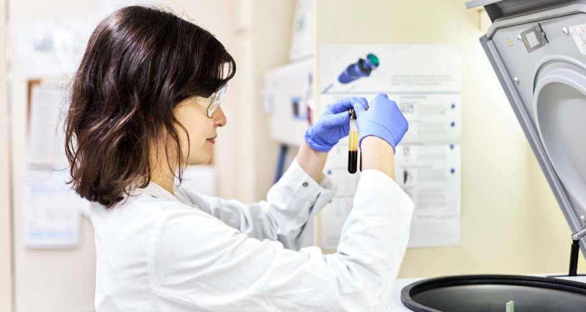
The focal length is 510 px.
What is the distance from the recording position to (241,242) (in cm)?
94

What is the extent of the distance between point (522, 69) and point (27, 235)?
2718 millimetres

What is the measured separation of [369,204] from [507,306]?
45 centimetres

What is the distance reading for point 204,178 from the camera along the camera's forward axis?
9.78 feet

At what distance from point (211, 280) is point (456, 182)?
2.73 feet

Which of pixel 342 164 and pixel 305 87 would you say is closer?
pixel 342 164

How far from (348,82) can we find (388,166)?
438 mm

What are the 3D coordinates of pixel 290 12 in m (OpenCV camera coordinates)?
(-0.01, -0.68, 2.42)

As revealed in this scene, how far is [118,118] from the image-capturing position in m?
0.98

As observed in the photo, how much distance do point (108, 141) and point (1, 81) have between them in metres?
0.77

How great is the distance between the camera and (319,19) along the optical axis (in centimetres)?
136

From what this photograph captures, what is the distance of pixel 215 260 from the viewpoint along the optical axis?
2.96ft

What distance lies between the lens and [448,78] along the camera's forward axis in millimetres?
1424

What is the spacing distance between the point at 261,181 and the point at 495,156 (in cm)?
123

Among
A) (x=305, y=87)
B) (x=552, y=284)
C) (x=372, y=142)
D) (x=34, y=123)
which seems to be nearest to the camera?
(x=372, y=142)

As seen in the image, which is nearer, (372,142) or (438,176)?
(372,142)

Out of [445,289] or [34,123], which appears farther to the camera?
[34,123]

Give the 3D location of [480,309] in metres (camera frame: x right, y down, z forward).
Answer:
(0.50, 0.41, 1.34)

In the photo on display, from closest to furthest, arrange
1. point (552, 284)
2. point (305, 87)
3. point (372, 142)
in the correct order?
point (372, 142) < point (552, 284) < point (305, 87)

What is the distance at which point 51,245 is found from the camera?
2859 mm

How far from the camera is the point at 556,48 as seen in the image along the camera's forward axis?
1039 mm

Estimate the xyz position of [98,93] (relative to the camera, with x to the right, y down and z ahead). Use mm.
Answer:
(-393, -127, 1023)

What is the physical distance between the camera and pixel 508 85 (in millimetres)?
1306
